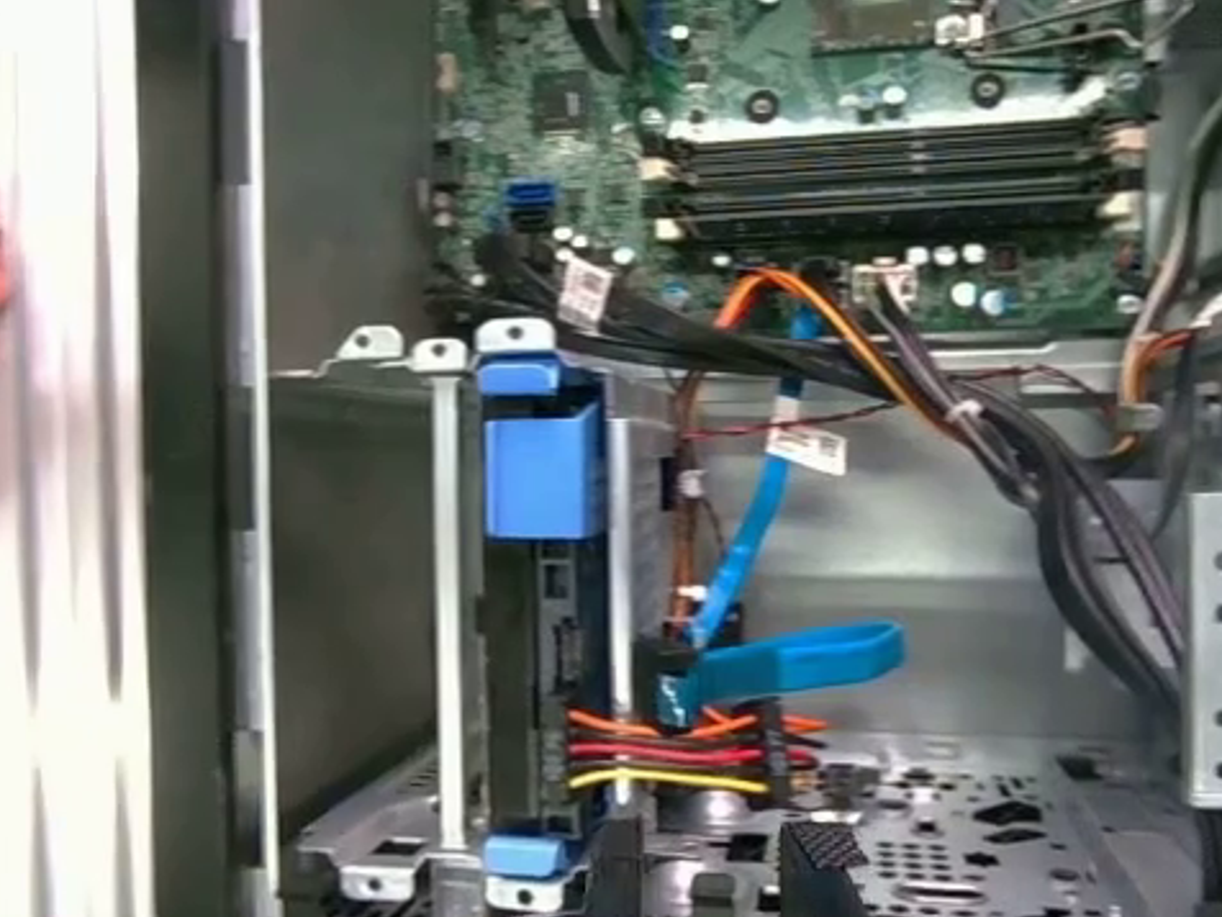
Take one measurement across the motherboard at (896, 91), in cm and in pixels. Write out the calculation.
Physical size ≈ 24.7 cm
Opposite edges: (437, 91), (1148, 91)
Size in pixels = 1148 − 437 = 711 px
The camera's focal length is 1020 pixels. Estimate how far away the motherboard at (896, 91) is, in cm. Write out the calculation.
Distance from the camera = focal length × physical size / size in pixels = 1020 × 24.7 / 711 = 35.4 cm
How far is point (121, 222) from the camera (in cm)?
42.5
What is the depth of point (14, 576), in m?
0.437
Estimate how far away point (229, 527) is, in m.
0.225
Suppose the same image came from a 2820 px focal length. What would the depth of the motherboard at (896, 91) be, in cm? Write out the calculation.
Distance from the camera = focal length × physical size / size in pixels = 2820 × 24.7 / 711 = 98.0 cm
